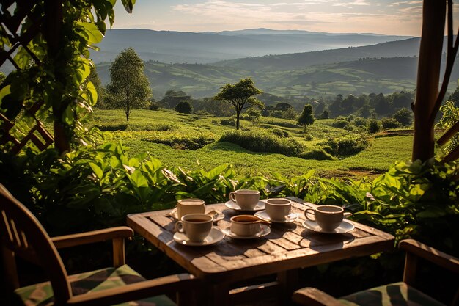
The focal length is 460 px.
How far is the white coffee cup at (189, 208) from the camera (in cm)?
160.2
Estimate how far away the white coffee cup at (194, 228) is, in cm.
136.4
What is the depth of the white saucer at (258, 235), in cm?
146.5
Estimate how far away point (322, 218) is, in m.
1.502
